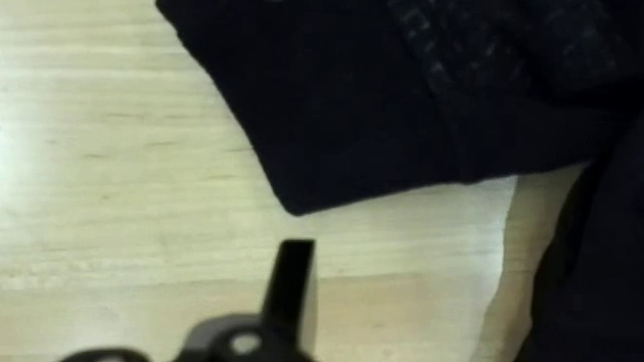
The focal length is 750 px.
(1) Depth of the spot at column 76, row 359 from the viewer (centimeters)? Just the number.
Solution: 11.0
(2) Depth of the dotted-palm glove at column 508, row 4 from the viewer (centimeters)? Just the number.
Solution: 17.4
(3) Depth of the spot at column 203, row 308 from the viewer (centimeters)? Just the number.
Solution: 25.0
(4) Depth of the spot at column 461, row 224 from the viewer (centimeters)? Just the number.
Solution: 22.5
